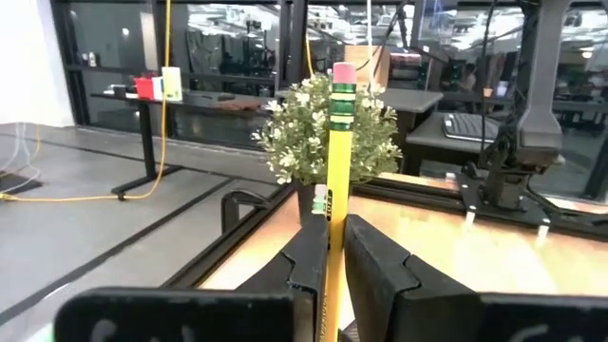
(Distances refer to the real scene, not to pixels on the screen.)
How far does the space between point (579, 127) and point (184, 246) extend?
3.413 meters

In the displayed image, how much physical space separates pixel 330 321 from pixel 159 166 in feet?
10.015

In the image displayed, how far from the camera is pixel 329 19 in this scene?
3.338 metres

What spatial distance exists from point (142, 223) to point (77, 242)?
1.138ft

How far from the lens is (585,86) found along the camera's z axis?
2.675 m

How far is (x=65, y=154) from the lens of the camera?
3.074 m

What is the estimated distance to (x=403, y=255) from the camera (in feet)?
0.238

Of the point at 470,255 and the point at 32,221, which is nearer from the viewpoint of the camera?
the point at 470,255

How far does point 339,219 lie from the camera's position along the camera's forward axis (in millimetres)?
97

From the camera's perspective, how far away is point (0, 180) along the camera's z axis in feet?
7.886

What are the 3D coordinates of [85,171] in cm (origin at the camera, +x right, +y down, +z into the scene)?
(-194.8, -2.4, 268.8)

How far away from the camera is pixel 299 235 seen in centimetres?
8.5

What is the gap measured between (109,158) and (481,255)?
343.3 cm

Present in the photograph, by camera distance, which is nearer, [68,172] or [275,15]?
[68,172]

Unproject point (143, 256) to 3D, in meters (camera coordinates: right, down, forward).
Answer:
(-0.875, 0.440, 1.643)

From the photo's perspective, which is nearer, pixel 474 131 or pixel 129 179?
pixel 474 131

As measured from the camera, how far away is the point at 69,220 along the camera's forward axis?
193.0 centimetres

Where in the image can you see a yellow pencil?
[332, 162]
